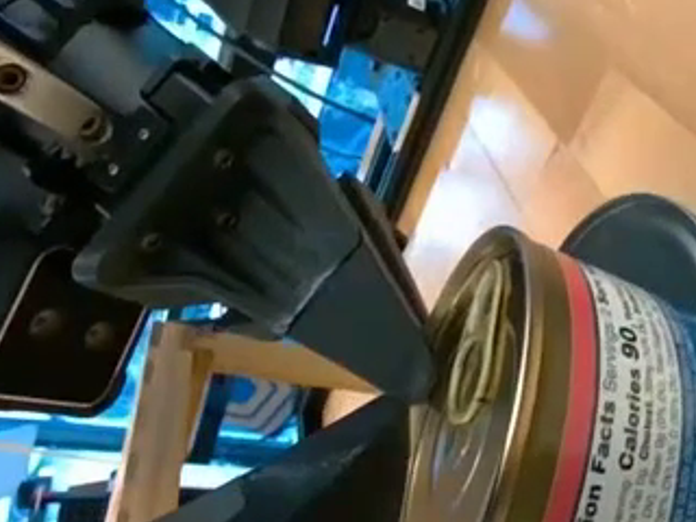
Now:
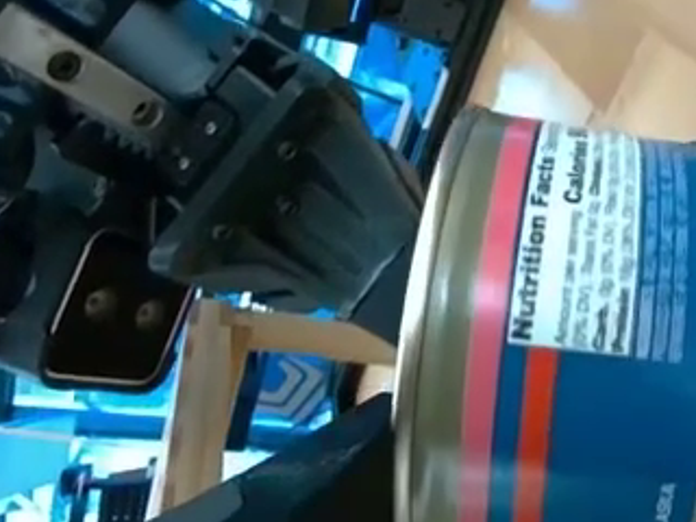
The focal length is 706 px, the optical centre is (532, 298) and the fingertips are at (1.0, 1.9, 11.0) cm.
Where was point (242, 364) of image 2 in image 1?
[205, 385]
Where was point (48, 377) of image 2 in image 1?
out of view
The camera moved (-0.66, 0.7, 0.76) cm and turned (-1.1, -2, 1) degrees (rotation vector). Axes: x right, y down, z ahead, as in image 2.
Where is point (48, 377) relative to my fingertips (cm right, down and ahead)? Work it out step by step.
In image 1: out of view, so can't triangulate
Depth ≈ 17.8 cm
Right of the camera = (x − centre x) × depth / focal length = (48 − 532) × 17.8 / 706 = -12.2 cm
Down from the camera = (y − centre y) × depth / focal length = (377 − 298) × 17.8 / 706 = 2.0 cm
Offset = (right, down, depth) − fingertips = (-12.2, 2.0, 17.8) − (1.0, 1.9, 11.0) = (-13.2, 0.1, 6.8) cm
Between the fingers? no
